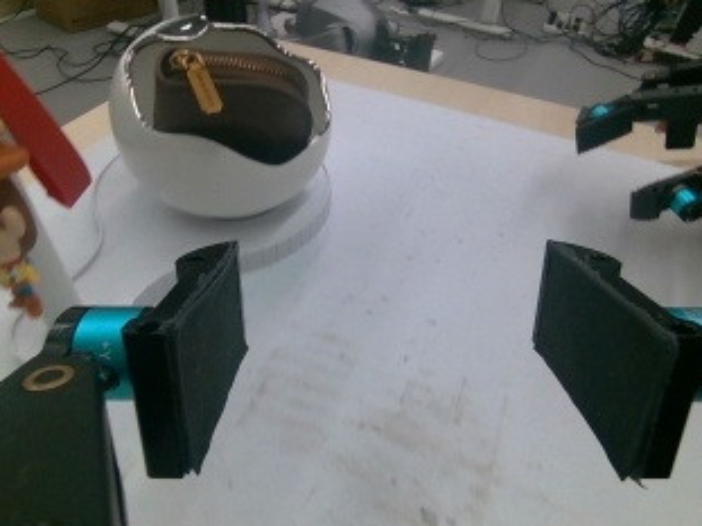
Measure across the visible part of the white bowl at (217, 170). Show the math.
True size ≈ 12.4 cm
Edges: (111, 97), (328, 140)
Apparent size = √((328 − 111)² + (140 − 97)²) = 221 px
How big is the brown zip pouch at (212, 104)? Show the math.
True size ≈ 8.1 cm
Edges: (154, 99), (309, 113)
Apparent size = √((309 − 154)² + (113 − 99)²) = 156 px
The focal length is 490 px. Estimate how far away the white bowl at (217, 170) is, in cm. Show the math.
Depth = focal length × true size / apparent size = 490 × 12.4 / 221 = 27.5 cm
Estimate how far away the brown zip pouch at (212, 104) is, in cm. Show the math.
Depth = focal length × true size / apparent size = 490 × 8.1 / 156 = 25.4 cm
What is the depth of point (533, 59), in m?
2.174
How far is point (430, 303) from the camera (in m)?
0.303
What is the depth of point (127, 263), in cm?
29.0
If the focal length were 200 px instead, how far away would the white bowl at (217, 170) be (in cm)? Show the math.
Depth = focal length × true size / apparent size = 200 × 12.4 / 221 = 11.2 cm
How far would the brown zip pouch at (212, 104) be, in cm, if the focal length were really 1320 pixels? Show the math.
Depth = focal length × true size / apparent size = 1320 × 8.1 / 156 = 68.5 cm
